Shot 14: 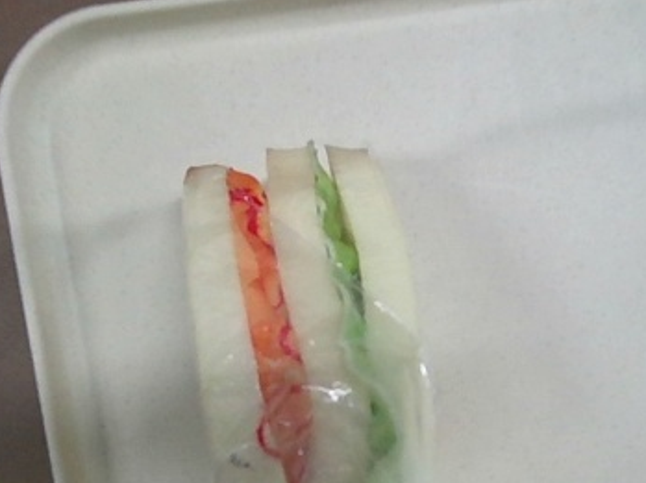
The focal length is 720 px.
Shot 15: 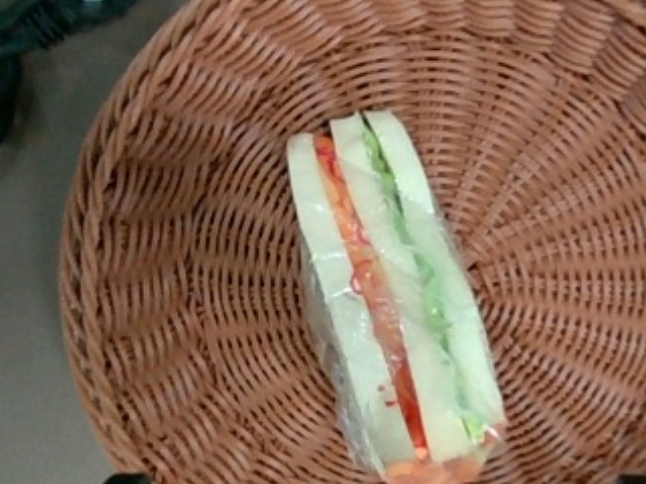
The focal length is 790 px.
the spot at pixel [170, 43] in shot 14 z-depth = 21.8 cm
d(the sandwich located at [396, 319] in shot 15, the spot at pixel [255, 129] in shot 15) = 12.7 cm
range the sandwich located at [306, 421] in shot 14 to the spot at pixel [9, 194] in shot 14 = 12.2 cm
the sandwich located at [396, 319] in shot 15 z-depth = 25.9 cm
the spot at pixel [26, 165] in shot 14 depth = 21.5 cm
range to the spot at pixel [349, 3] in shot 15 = 31.1 cm
